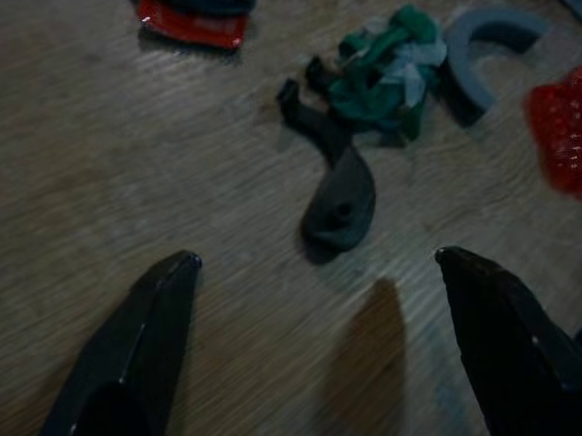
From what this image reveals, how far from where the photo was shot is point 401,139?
0.147m

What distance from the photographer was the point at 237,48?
5.72 inches

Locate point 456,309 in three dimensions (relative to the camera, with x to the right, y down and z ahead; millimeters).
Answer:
(40, 22, 98)

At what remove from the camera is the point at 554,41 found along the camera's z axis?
189mm

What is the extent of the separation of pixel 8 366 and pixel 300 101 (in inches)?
4.52

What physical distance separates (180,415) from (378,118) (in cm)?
10.9

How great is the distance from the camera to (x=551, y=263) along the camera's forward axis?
0.463 feet

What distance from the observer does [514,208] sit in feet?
0.480

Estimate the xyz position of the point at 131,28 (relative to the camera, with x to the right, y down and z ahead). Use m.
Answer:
(-0.055, -0.066, 0.138)

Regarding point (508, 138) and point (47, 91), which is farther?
point (508, 138)

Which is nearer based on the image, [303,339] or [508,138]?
[303,339]

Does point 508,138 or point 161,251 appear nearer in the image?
point 161,251

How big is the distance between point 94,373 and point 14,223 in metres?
0.064

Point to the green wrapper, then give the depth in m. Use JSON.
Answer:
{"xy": [380, 67], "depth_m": 0.138}

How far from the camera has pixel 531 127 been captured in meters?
0.164

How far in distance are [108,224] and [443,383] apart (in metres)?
0.105

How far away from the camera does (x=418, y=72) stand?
0.140 meters

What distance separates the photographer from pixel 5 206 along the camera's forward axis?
0.354ft
